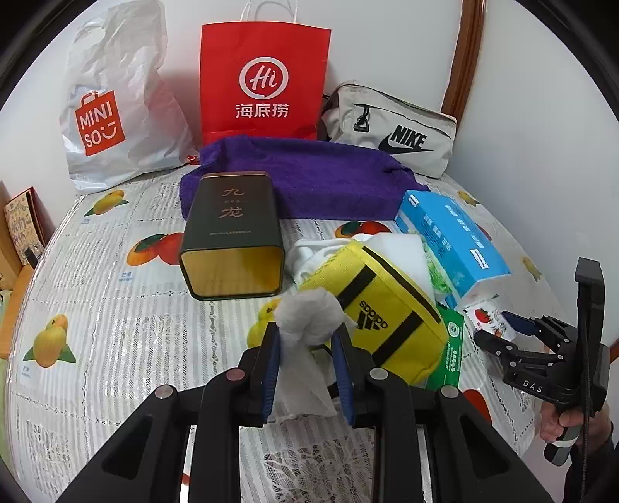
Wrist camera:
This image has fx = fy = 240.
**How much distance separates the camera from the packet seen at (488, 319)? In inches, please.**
8.6

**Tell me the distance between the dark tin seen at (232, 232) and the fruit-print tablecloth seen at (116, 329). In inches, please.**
5.5

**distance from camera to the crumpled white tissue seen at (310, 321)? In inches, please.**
4.4

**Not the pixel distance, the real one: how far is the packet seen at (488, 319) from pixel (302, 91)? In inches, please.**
18.2

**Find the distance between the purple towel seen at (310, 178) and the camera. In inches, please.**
14.4

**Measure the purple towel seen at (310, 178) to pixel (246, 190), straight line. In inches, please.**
7.2

